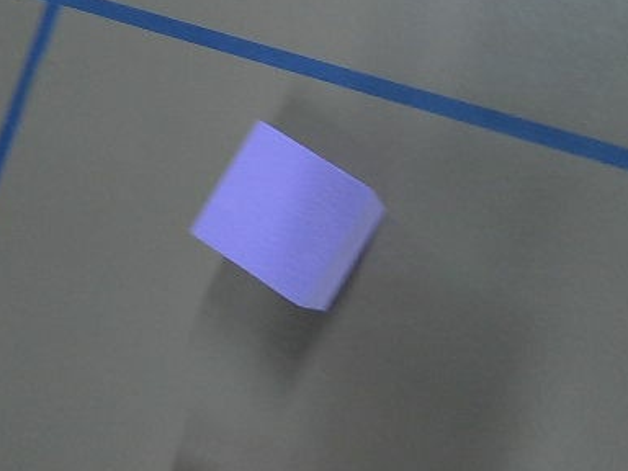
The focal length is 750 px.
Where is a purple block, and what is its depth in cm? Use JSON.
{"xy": [293, 219], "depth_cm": 33.4}
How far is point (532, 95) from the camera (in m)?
0.383
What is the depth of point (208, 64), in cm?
41.9
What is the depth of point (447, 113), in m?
0.390
